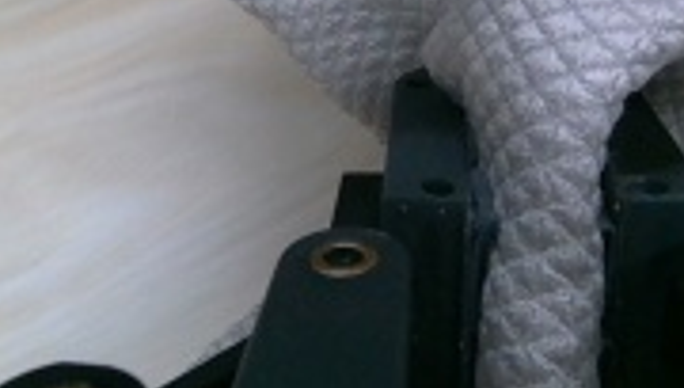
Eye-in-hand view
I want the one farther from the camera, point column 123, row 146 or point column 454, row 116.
That would be point column 123, row 146.

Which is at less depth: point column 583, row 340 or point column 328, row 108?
It's point column 583, row 340.

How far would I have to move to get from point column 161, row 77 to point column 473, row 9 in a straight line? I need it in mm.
My estimate is 113 millimeters.

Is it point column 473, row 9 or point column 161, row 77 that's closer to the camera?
Point column 473, row 9, it seems.

